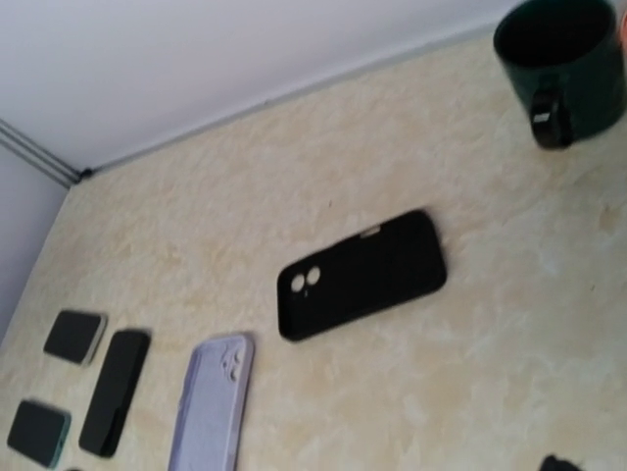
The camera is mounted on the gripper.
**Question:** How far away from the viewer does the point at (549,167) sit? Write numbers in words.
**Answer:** Thirty-six centimetres

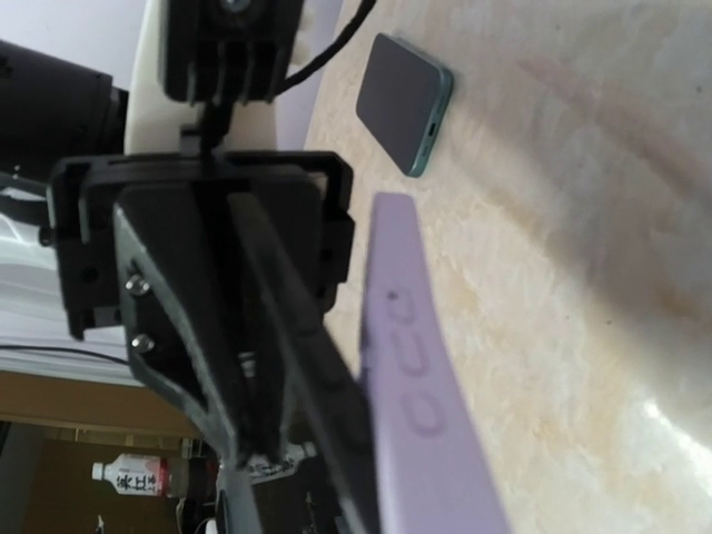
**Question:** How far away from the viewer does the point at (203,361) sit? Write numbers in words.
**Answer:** Thirteen centimetres

